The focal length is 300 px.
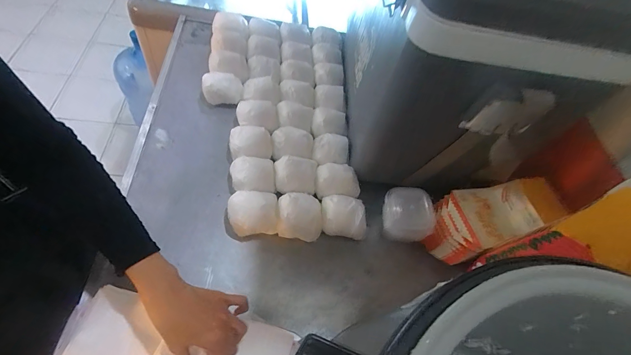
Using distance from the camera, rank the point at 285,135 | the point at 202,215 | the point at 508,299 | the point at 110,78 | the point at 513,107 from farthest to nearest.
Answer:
the point at 110,78 → the point at 285,135 → the point at 202,215 → the point at 513,107 → the point at 508,299

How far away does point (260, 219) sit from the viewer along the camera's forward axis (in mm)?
503

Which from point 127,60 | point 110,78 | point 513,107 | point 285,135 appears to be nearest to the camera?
point 513,107

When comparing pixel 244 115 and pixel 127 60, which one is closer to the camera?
pixel 244 115

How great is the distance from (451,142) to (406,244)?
20.5 cm

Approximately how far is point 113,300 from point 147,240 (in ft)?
0.343

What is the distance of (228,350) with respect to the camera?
37.6 cm

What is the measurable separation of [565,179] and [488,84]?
1.049ft

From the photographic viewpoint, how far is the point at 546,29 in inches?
14.70

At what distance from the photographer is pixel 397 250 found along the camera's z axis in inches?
22.01

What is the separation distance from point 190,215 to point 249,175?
126 mm

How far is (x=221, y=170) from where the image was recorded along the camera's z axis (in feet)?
1.903

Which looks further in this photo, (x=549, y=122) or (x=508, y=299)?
(x=549, y=122)

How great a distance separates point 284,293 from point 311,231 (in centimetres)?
11.2

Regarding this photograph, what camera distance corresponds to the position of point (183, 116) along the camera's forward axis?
63.3 centimetres

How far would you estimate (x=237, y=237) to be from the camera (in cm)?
51.9

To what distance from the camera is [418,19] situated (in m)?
0.350

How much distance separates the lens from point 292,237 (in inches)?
20.82

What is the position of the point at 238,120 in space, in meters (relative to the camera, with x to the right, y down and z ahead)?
(-0.159, -0.119, 0.627)

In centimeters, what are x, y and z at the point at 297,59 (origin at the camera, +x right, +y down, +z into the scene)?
(-4.6, -29.8, 76.4)

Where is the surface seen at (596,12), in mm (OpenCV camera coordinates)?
(326, -191, 349)

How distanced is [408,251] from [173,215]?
42.7cm

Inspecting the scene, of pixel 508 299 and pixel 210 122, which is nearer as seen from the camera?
pixel 508 299
